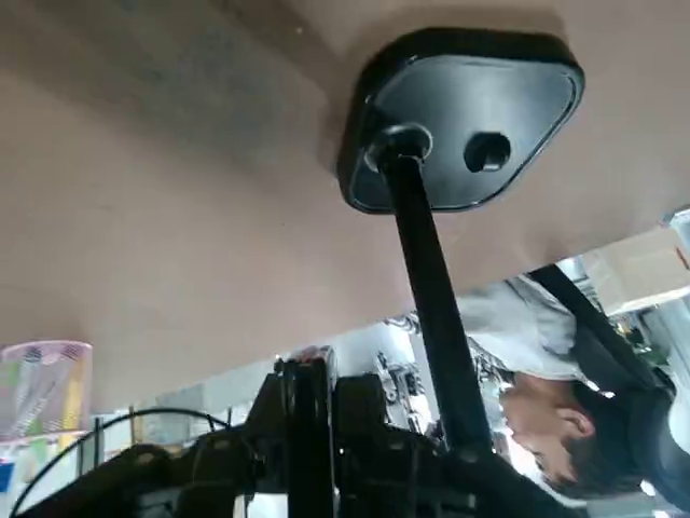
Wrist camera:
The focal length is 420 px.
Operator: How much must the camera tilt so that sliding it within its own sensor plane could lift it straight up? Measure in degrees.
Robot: approx. 23 degrees
